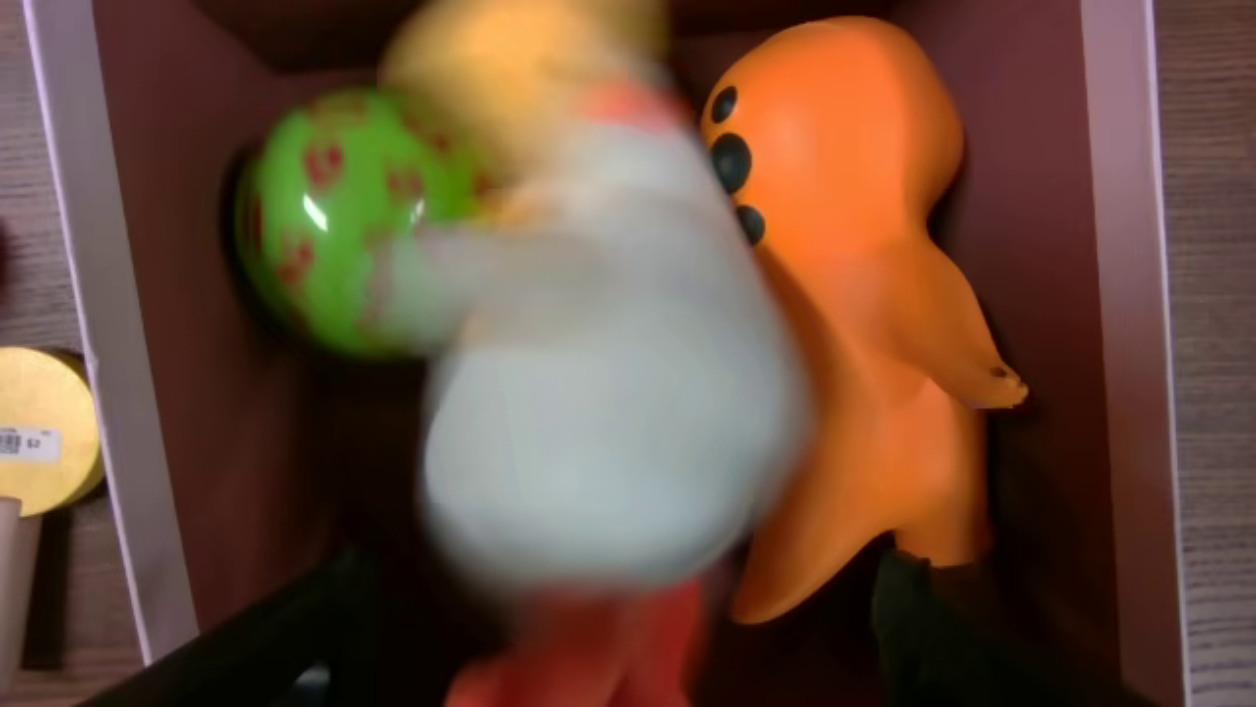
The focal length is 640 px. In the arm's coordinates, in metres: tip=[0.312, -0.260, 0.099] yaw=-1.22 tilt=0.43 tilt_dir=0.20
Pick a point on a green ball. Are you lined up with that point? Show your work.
Green ball: at (314, 246)
Where the gripper would land: (617, 538)
Offset right in the image ≈ -0.061 m
Offset up in the image ≈ 0.054 m
Image right, in the arm's axes = (cos(yaw), sin(yaw)) = (cos(-1.22), sin(-1.22)) = (0.344, -0.939)
Image up, in the arm's axes = (-sin(yaw), cos(yaw)) = (0.939, 0.344)
Move = offset right × image right + offset up × image up = -0.061 × (0.344, -0.939) + 0.054 × (0.939, 0.344) = (0.030, 0.076) m
New position = tip + move = (0.312, -0.260) + (0.030, 0.076) = (0.342, -0.184) m
Distance to move = √(0.030² + 0.076²) = 0.082 m
Lined up (within 0.02 m)? 0.082 ≥ 0.02, so no
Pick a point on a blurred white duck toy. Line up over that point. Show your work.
Blurred white duck toy: at (589, 393)
Where the gripper would land: (617, 538)
Offset right in the image ≈ -0.005 m
Offset up in the image ≈ 0.026 m
Image right, in the arm's axes = (cos(yaw), sin(yaw)) = (cos(-1.22), sin(-1.22)) = (0.344, -0.939)
Image up, in the arm's axes = (-sin(yaw), cos(yaw)) = (0.939, 0.344)
Move = offset right × image right + offset up × image up = -0.005 × (0.344, -0.939) + 0.026 × (0.939, 0.344) = (0.023, 0.014) m
New position = tip + move = (0.312, -0.260) + (0.023, 0.014) = (0.335, -0.246) m
Distance to move = √(0.023² + 0.014²) = 0.027 m
Already lined up (within 0.02 m)? 0.027 ≥ 0.02, so no
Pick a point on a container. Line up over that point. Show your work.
Container: at (89, 354)
Where the gripper would land: (617, 538)
Offset right in the image ≈ -0.090 m
Offset up in the image ≈ 0.032 m
Image right, in the arm's axes = (cos(yaw), sin(yaw)) = (cos(-1.22), sin(-1.22)) = (0.344, -0.939)
Image up, in the arm's axes = (-sin(yaw), cos(yaw)) = (0.939, 0.344)
Move = offset right × image right + offset up × image up = -0.090 × (0.344, -0.939) + 0.032 × (0.939, 0.344) = (-0.001, 0.096) m
New position = tip + move = (0.312, -0.260) + (-0.001, 0.096) = (0.311, -0.164) m
Distance to move = √((-0.001)² + 0.096²) = 0.096 m
Already lined up (within 0.02 m)? 0.096 ≥ 0.02, so no
